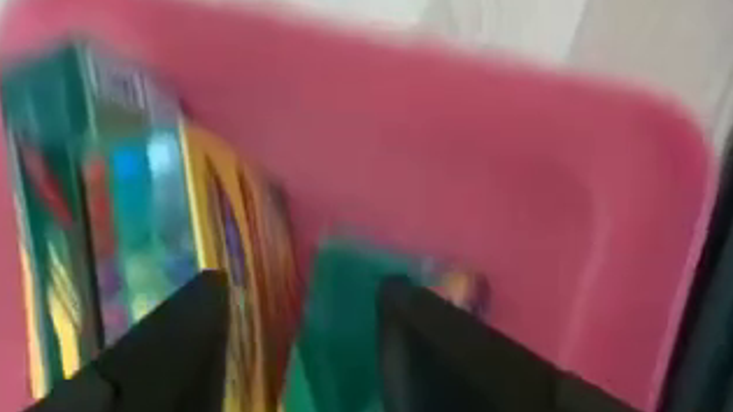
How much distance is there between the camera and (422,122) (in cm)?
25.3

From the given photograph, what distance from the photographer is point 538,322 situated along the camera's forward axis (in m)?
0.24

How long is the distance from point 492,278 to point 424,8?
92 mm

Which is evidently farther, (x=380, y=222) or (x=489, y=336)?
(x=380, y=222)

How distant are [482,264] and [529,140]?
41 millimetres

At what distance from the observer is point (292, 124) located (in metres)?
0.26

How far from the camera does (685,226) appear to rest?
23.7 centimetres

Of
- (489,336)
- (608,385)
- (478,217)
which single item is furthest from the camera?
(478,217)

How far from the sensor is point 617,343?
229mm

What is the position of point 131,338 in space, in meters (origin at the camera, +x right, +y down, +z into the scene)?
(-0.025, 0.014, 0.078)

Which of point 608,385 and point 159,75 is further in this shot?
point 159,75

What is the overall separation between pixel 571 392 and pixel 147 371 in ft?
0.13

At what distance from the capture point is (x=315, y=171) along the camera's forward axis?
0.26 m

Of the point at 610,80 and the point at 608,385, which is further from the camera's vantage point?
the point at 610,80

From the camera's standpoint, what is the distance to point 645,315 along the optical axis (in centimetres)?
22.7

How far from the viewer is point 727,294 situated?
242 mm

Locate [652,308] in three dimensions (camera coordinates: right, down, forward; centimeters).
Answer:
(7.7, 2.8, 22.7)

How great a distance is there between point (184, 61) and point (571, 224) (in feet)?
0.46

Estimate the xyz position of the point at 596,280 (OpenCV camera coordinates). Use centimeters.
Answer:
(6.7, 2.2, 24.2)

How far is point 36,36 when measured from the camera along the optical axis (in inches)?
10.60

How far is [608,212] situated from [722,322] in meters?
0.04

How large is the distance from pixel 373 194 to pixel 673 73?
0.10 meters

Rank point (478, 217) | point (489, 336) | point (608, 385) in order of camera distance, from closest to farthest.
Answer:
1. point (489, 336)
2. point (608, 385)
3. point (478, 217)
